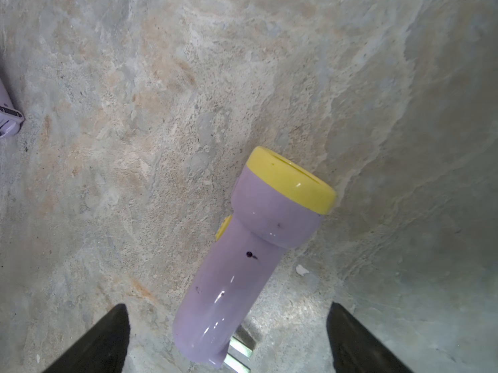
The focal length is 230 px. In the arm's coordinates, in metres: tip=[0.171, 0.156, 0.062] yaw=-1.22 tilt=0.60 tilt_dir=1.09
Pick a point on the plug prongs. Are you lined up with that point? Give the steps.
Plug prongs: pixel (241, 348)
Spot straight below the gripper: (243, 291)
Gap right in the picture ≈ -0.014 m
Gap up in the picture ≈ -0.055 m
Picture right, in the arm's axes = (cos(yaw), sin(yaw)) = (cos(-1.22), sin(-1.22)) = (0.344, -0.939)
Picture up, in the arm's axes = (-sin(yaw), cos(yaw)) = (0.939, 0.344)
Move = gap right × picture right + gap up × picture up = -0.014 × (0.344, -0.939) + (-0.055) × (0.939, 0.344) = (-0.056, -0.006) m
Goal = tip + move = (0.171, 0.156) + (-0.056, -0.006) = (0.115, 0.150) m
Length of the move = √((-0.056)² + (-0.006)²) = 0.056 m
Lined up (within 0.02 m)? 0.056 ≥ 0.02, so no
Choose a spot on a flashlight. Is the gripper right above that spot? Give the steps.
Flashlight: pixel (247, 256)
Spot straight below the gripper: (243, 291)
Gap right in the picture ≈ 0.002 m
Gap up in the picture ≈ 0.017 m
Picture right, in the arm's axes = (cos(yaw), sin(yaw)) = (cos(-1.22), sin(-1.22)) = (0.344, -0.939)
Picture up, in the arm's axes = (-sin(yaw), cos(yaw)) = (0.939, 0.344)
Move = gap right × picture right + gap up × picture up = 0.002 × (0.344, -0.939) + 0.017 × (0.939, 0.344) = (0.017, 0.004) m
Goal = tip + move = (0.171, 0.156) + (0.017, 0.004) = (0.188, 0.160) m
Length of the move = √(0.017² + 0.004²) = 0.017 m
Lined up (within 0.02 m)? 0.017 < 0.02, so yes
